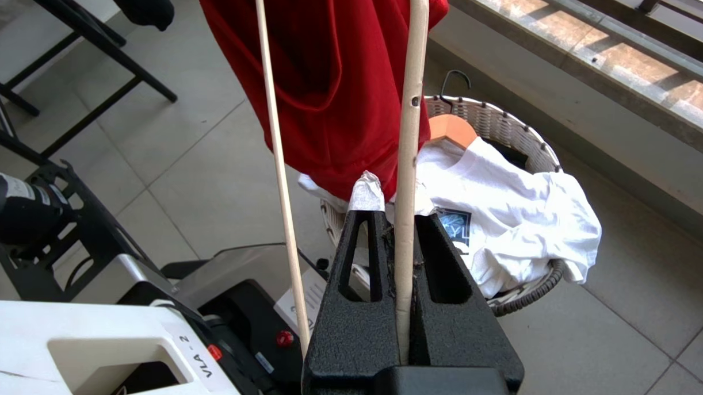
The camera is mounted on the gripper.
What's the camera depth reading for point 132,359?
The z-distance from the camera to point 132,359 is 38.4 cm.
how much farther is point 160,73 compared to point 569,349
Behind point 569,349, at a greater camera distance, sits point 160,73, by 51.3 cm.
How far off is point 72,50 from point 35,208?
A straight line from point 35,208 to point 72,50 would be 120.1 cm long.
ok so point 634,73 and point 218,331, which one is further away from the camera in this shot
Measured from the camera, the farther of point 634,73 and point 218,331 is point 634,73.
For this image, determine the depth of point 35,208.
From where the picture was taken, point 35,208 is about 50.0 cm away.
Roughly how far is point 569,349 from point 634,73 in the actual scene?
Between point 569,349 and point 634,73, the distance is 54.2 cm.
